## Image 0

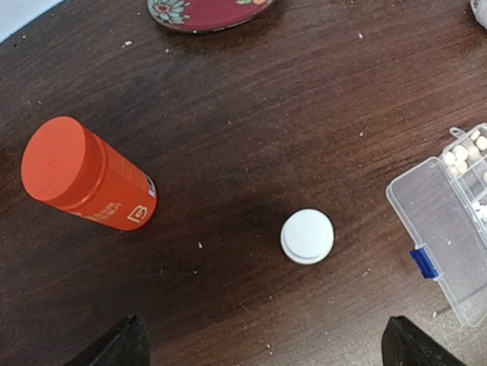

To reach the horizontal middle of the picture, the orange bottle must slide right.
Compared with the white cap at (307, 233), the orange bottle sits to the left in the photo.
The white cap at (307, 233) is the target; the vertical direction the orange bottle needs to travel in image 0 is down.
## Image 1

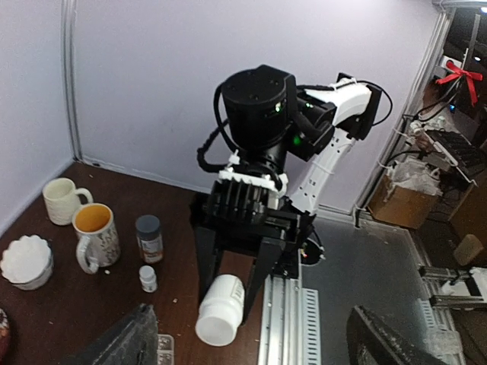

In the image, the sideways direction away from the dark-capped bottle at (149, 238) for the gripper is right.
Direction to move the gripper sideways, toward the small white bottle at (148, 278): left.
